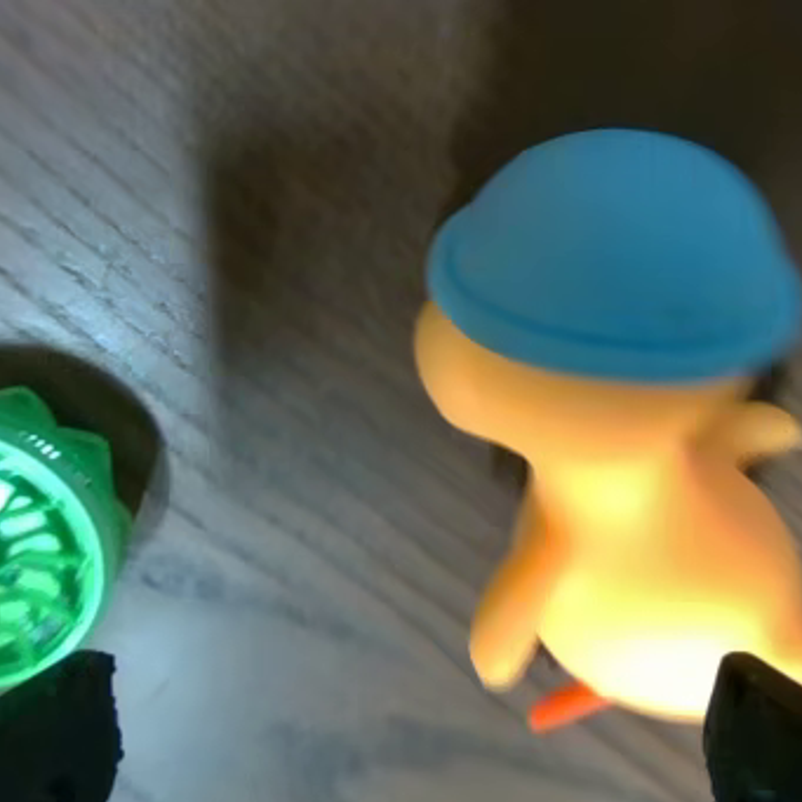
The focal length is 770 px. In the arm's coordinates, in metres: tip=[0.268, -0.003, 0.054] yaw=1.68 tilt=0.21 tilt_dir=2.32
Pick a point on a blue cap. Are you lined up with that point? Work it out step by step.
Blue cap: at (612, 271)
Going straight down, the gripper lands at: (342, 485)
Gap right in the picture: about 0.034 m
Gap up in the picture: about 0.049 m
Picture right, in the arm's axes = (cos(yaw), sin(yaw)) = (cos(1.68), sin(1.68)) = (-0.109, 0.994)
Picture up, in the arm's axes = (-sin(yaw), cos(yaw)) = (-0.994, -0.109)
Move = gap right * picture right + gap up * picture up = 0.034 * (-0.109, 0.994) + 0.049 * (-0.994, -0.109) = (-0.052, 0.028) m
Goal = tip + move = (0.268, -0.003) + (-0.052, 0.028) = (0.216, 0.025) m
Distance to move = sqrt((-0.052)^2 + 0.028^2) = 0.059 m
Lined up (within 0.02 m)? 0.059 >= 0.02, so no
